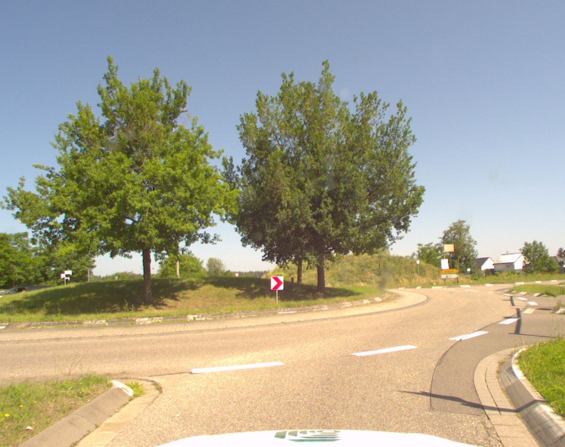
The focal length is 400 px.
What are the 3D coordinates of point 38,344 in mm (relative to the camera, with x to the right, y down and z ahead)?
(-5952, 2940, 9916)

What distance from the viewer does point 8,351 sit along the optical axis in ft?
29.8

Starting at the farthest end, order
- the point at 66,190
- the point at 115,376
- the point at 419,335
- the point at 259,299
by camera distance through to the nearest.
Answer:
1. the point at 259,299
2. the point at 66,190
3. the point at 419,335
4. the point at 115,376

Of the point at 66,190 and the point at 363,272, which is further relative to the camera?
the point at 363,272

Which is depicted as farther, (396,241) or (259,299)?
(396,241)

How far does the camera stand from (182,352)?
7.82m

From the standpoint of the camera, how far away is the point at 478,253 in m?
62.6

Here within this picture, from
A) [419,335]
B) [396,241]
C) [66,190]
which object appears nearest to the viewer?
[419,335]

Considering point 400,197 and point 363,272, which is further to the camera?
point 363,272

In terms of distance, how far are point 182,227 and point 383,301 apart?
951 centimetres

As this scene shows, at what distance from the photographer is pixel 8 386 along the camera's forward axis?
5.16 metres

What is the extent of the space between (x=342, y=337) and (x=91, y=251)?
8163 mm

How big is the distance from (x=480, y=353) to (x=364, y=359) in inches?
85.3

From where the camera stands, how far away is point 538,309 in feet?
44.3

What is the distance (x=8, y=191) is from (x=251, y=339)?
10.1 m

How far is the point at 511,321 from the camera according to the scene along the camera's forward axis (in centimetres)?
1085

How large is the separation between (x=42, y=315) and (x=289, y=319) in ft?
30.7

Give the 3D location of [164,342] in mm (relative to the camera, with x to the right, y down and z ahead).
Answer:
(-2761, 2765, 9369)

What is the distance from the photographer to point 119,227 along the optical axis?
14655mm

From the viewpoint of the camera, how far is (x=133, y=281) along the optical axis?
2021 cm

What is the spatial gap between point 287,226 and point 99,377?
41.7 feet

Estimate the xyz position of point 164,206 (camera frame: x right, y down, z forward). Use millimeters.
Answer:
(-4205, -559, 14991)

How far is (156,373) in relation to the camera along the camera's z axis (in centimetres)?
624
